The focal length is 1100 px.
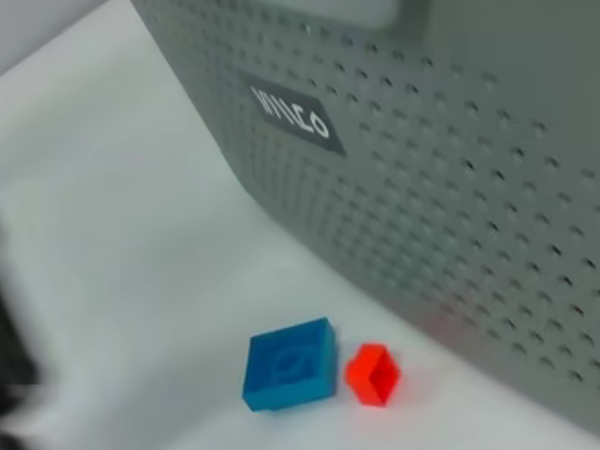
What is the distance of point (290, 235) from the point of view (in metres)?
0.47

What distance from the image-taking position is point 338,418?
15.11 inches

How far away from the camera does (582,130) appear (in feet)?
0.73

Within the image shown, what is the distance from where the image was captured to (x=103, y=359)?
0.46 meters

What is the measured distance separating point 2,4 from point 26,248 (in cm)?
24.4

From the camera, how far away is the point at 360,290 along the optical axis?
0.42 metres

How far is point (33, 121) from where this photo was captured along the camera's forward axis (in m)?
0.67

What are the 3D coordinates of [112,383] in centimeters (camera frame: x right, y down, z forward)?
(-7.7, 6.5, 44.8)

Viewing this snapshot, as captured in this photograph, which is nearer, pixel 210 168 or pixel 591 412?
pixel 591 412

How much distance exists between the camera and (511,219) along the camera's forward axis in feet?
0.89

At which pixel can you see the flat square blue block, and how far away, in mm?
(290, 365), 397 mm

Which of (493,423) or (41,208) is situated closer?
(493,423)

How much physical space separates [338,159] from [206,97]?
10.7 cm

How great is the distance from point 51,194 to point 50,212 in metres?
0.02

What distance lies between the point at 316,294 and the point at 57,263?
6.26 inches

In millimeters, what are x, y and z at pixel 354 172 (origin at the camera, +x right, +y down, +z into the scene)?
(16, -16, 330)

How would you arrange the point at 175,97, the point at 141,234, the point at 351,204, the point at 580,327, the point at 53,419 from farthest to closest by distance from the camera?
the point at 175,97 → the point at 141,234 → the point at 53,419 → the point at 351,204 → the point at 580,327

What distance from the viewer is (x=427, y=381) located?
1.244 feet

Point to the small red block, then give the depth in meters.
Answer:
[374, 376], 0.374 meters
